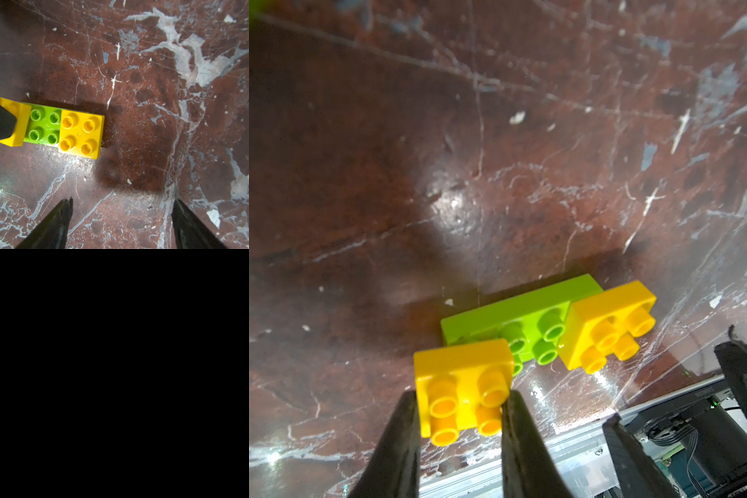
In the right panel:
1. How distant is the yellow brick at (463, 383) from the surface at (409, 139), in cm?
The distance of the surface at (409, 139) from the yellow brick at (463, 383) is about 6.7cm.
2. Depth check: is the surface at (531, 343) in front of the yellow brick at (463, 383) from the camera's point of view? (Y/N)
N
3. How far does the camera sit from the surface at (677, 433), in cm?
The distance from the camera to the surface at (677, 433) is 37.1cm.
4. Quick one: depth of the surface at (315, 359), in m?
The surface at (315, 359) has a depth from the camera of 0.085m.
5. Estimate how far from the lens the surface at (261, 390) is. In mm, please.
The depth of the surface at (261, 390) is 83mm.
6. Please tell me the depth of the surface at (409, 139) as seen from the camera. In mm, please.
From the viewpoint of this photo, the surface at (409, 139) is 60mm away.
